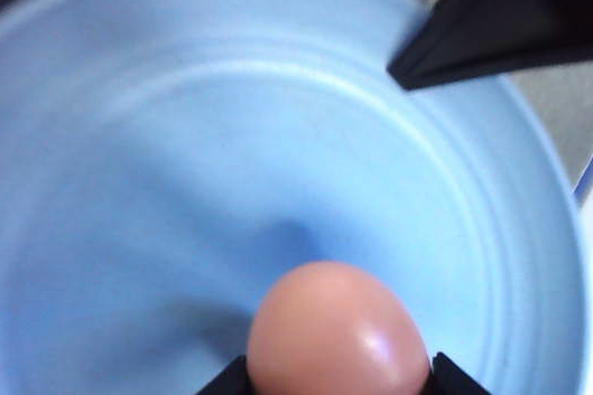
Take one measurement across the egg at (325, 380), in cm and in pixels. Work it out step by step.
Real span ≈ 3.8 cm
Opposite edges: (252, 382), (430, 378)
Span in pixels = √((430 - 252)² + (382 - 378)²) = 178 px
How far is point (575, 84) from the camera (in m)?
0.292
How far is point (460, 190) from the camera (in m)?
0.189
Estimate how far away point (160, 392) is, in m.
0.161
